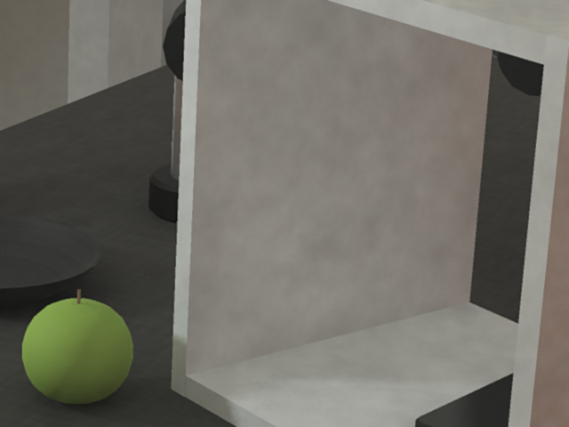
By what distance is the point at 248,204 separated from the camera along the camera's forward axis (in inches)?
53.61

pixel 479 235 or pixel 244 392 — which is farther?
pixel 479 235

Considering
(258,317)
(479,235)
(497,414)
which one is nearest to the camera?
(497,414)

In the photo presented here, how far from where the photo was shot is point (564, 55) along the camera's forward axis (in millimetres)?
1036

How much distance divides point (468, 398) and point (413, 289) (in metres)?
0.177

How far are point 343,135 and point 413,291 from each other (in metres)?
0.162

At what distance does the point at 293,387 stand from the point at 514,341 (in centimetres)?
20.3

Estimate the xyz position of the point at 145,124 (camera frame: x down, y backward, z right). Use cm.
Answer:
(-9.6, -205.8, -15.0)

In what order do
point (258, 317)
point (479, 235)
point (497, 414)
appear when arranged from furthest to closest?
point (479, 235)
point (258, 317)
point (497, 414)

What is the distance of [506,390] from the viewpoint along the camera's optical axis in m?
1.353

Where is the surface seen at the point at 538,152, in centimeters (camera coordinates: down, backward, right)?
(-3.4, -106.3, 14.1)

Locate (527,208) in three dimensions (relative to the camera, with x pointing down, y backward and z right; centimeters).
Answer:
(-0.5, -184.5, 23.5)

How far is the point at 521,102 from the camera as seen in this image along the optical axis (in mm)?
2234

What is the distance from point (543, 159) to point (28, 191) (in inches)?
33.22

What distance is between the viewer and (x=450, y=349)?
1.445 metres

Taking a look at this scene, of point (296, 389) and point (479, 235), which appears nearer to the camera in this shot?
point (296, 389)

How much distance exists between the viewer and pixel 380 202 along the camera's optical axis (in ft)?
4.747

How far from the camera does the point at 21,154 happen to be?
6.318ft

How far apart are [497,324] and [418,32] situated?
0.802 ft

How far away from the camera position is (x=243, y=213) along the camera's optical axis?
1361 mm

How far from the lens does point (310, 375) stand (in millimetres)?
1381

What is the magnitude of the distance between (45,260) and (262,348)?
0.899ft
